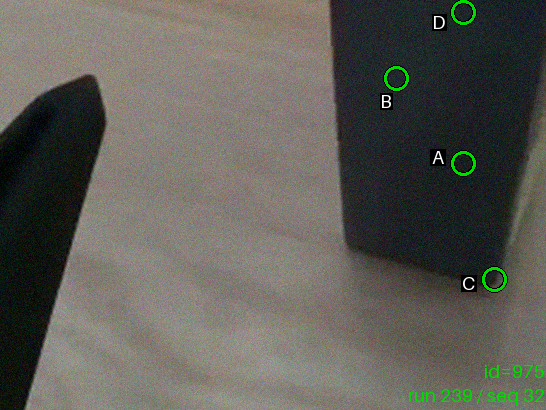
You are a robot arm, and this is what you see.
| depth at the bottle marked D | 11 cm. |
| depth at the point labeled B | 12 cm. |
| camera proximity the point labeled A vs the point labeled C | The point labeled A. |
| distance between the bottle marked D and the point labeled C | 7 cm. |
